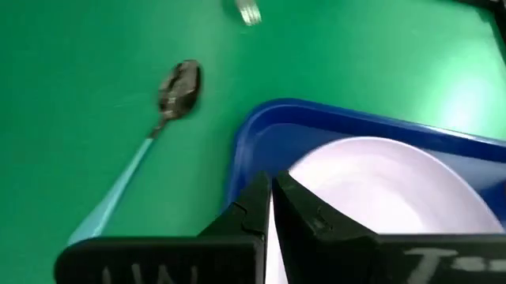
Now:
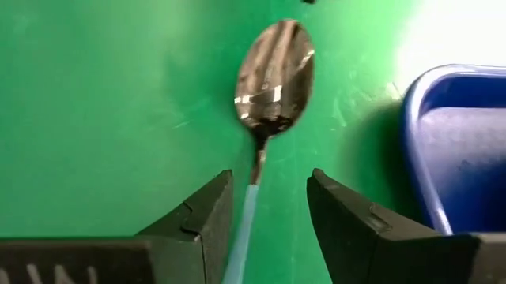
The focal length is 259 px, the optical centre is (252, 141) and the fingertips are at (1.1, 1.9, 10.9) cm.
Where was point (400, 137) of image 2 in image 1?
[235, 138]
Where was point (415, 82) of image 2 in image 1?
[259, 105]
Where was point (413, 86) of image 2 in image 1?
[257, 107]
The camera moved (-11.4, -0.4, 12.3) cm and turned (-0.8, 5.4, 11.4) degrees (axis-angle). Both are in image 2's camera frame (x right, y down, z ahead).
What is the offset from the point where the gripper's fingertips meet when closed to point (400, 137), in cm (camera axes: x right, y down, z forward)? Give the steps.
In image 1: (235, 138)
Lens distortion: small
With the camera's turn undone = (235, 138) rotated by (0.8, -5.4, -11.4) degrees = (210, 140)
Disparity in x = 210 - 400 = -190 px
Pixels from centre = 210 - 252 = -42 px
Depth = (focal length * move right - pixels from centre * move ahead) / disparity = (259 * (-11.4) - (-42) * 12.3) / (-190) = (-2952.6 - (-516.6)) / (-190) = -2436 / (-190) = 12.8 cm
Right of the camera = (x - centre x) * depth / focal length = (400 - 252) * 12.8 / 259 = 7.3 cm
Down from the camera = (y - centre y) * depth / focal length = (137 - 141) * 12.8 / 259 = -0.2 cm
From the fingertips = (right, down, depth) - fingertips = (7.3, -0.2, 12.8) - (1.1, 1.9, 10.9) = (6.2, -2.1, 1.9) cm
Would closing now pinch that exact spot? no
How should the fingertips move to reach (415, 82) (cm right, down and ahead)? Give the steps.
In image 1: (259, 105)
Lens distortion: small
With the camera's turn undone = (259, 105) rotated by (0.8, -5.4, -11.4) degrees = (227, 103)
Disparity in x = 227 - 415 = -188 px
Pixels from centre = 227 - 252 = -25 px
Depth = (focal length * move right - pixels from centre * move ahead) / disparity = (259 * (-11.4) - (-25) * 12.3) / (-188) = (-2952.6 - (-307.5)) / (-188) = -2645.1 / (-188) = 14.1 cm
Right of the camera = (x - centre x) * depth / focal length = (415 - 252) * 14.1 / 259 = 8.9 cm
Down from the camera = (y - centre y) * depth / focal length = (82 - 141) * 14.1 / 259 = -3.2 cm
From the fingertips = (right, down, depth) - fingertips = (8.9, -3.2, 14.1) - (1.1, 1.9, 10.9) = (7.8, -5.1, 3.2) cm
Would closing now pinch that exact spot? no
